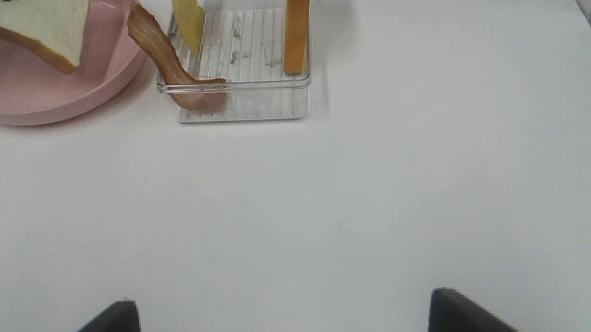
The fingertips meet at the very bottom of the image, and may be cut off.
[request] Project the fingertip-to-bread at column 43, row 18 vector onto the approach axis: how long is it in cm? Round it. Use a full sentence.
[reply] Depth-wise, along the approach, the bread at column 43, row 18 lies in front of the fingers by 36 centimeters.
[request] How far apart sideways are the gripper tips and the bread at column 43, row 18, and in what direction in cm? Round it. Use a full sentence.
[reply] The lateral offset of the bread at column 43, row 18 from the gripper fingertips is 19 centimeters to the left.
